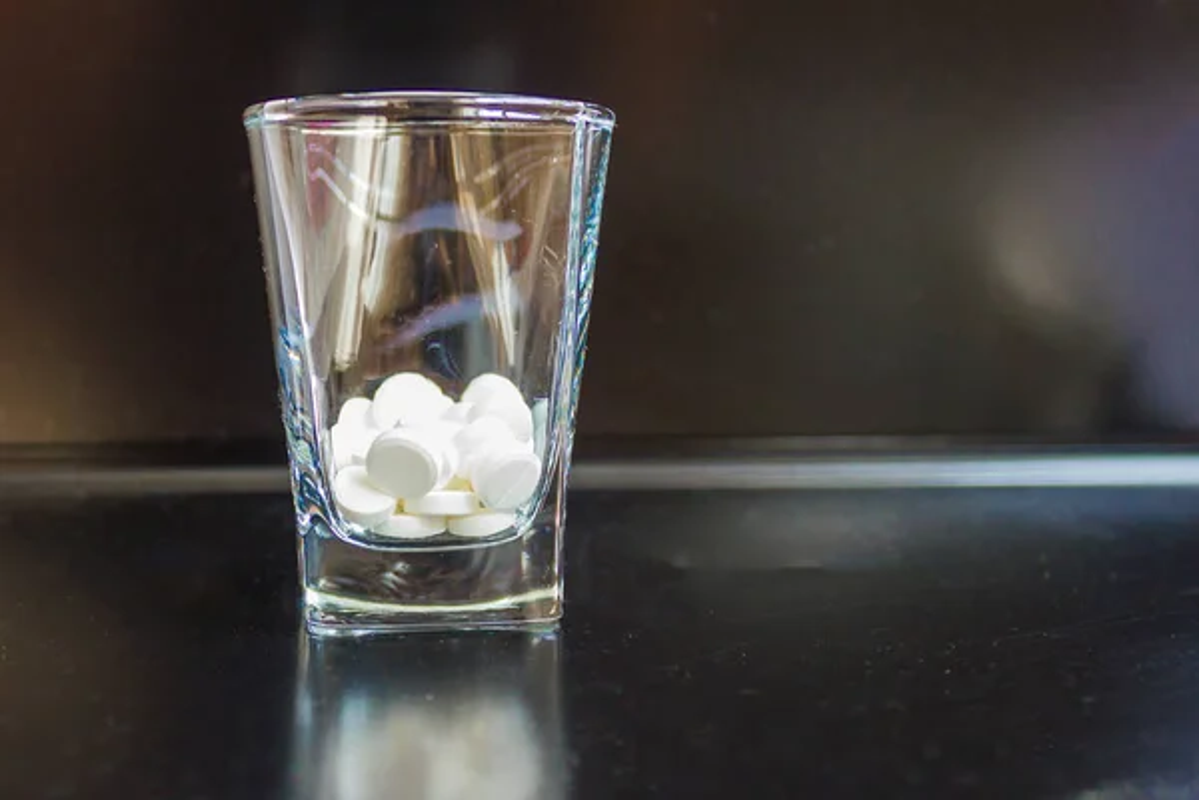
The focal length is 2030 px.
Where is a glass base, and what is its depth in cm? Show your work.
Location: (430, 583)
Edges: (304, 587), (560, 581)
Apparent size = sqrt((560 - 304)**2 + (587 - 581)**2) = 256 px
Physical size ~ 3.4 cm
Distance from the camera = focal length * physical size / apparent size = 2030 * 3.4 / 256 = 27.0 cm
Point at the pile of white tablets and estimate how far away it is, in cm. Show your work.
Location: (434, 459)
Edges: (334, 467), (532, 451)
Apparent size = sqrt((532 - 334)**2 + (467 - 451)**2) = 199 px
Physical size ~ 2.7 cm
Distance from the camera = focal length * physical size / apparent size = 2030 * 2.7 / 199 = 27.5 cm
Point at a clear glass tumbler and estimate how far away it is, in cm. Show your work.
Location: (430, 345)
Edges: (430, 93), (430, 625)
Apparent size = 625 - 93 = 532 px
Physical size ~ 7.2 cm
Distance from the camera = focal length * physical size / apparent size = 2030 * 7.2 / 532 = 27.5 cm
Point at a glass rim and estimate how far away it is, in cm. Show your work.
Location: (422, 111)
Edges: (246, 111), (614, 115)
Apparent size = sqrt((614 - 246)**2 + (115 - 111)**2) = 368 px
Physical size ~ 4.8 cm
Distance from the camera = focal length * physical size / apparent size = 2030 * 4.8 / 368 = 26.5 cm
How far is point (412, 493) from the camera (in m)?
0.267
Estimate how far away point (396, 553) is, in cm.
27.0
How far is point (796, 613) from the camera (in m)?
0.287
